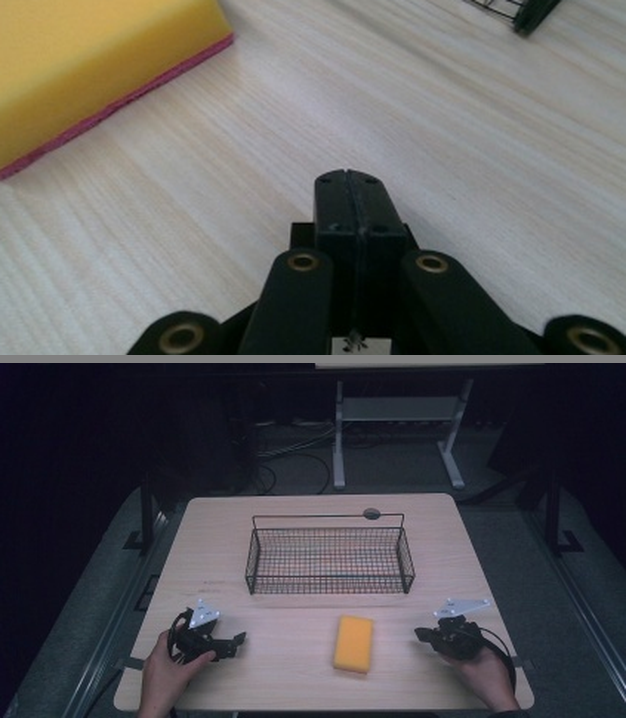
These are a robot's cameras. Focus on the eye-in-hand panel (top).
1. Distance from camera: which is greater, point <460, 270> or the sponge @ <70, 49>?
the sponge @ <70, 49>
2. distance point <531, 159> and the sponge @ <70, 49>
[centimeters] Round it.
17 centimeters
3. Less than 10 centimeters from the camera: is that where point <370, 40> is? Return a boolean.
false
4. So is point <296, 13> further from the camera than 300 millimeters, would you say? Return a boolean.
false
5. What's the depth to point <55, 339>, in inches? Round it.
5 inches
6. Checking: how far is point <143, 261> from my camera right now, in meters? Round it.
0.13 meters
